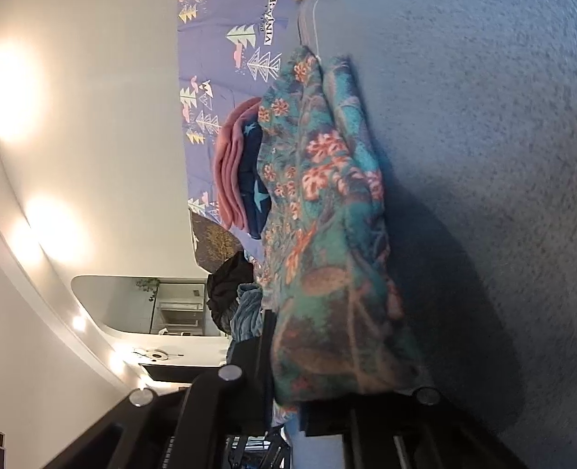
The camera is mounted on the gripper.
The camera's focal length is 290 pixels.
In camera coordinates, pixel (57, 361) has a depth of 2.06 meters.
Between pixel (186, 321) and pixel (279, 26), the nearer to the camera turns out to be pixel (279, 26).
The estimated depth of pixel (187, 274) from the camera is 2.12 meters.
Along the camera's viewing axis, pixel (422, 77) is 0.08 meters out.
